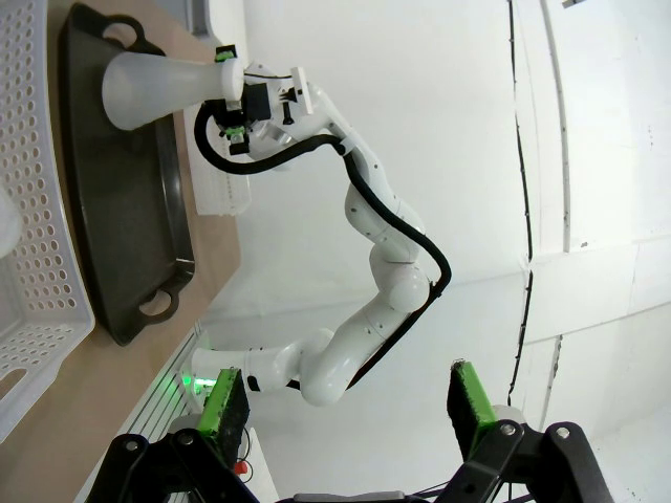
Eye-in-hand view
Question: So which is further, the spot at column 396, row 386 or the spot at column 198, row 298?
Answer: spot at column 396, row 386

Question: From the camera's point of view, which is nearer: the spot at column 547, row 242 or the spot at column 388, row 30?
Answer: spot at column 388, row 30

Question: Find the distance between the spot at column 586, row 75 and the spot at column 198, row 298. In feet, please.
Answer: 6

